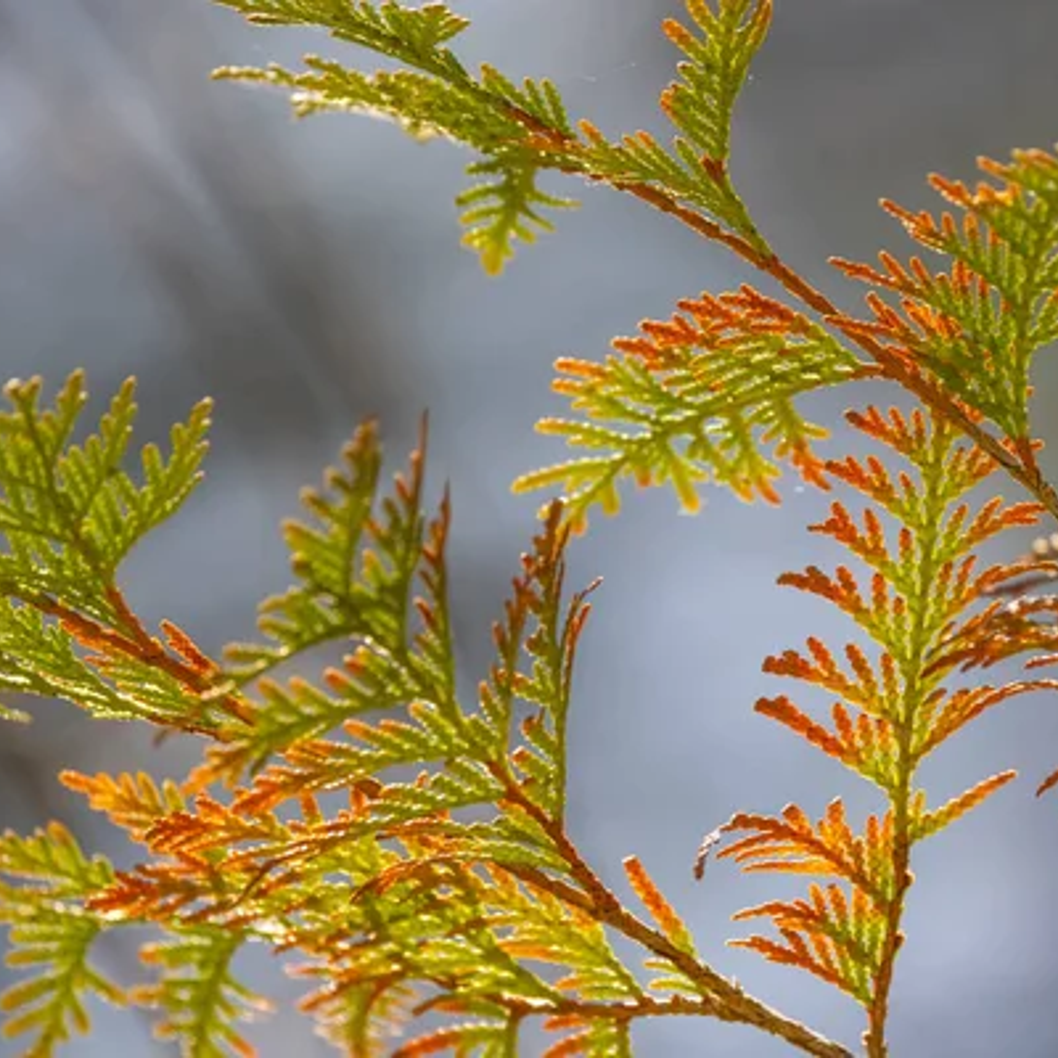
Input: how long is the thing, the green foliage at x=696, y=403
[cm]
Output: About 4.2 cm.
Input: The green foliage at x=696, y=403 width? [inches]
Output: Best guess: 0.9 in.
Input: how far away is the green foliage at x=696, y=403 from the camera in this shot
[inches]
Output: Roughly 10.8 in.
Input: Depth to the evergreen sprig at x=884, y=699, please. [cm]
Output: Its depth is about 28.1 cm.
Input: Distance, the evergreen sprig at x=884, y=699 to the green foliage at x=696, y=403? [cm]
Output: That's roughly 4.3 cm.
